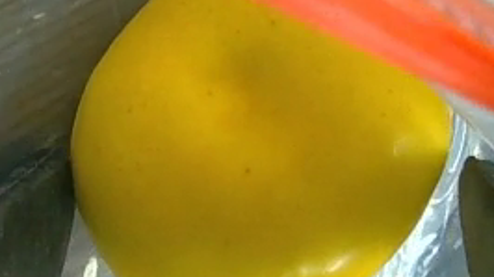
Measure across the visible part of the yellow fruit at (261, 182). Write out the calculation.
Actual size ≈ 6.5 cm
Edges: (83, 95), (396, 248)
Apparent size = √((396 - 83)² + (248 - 95)²) = 348 px
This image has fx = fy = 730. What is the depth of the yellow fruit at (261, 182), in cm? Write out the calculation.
Distance from the camera = focal length · actual size / apparent size = 730 · 6.5 / 348 = 13.6 cm
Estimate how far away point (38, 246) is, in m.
0.13
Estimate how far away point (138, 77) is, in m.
0.13
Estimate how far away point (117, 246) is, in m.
0.13
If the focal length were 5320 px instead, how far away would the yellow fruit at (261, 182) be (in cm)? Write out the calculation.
Distance from the camera = focal length · actual size / apparent size = 5320 · 6.5 / 348 = 99.4 cm
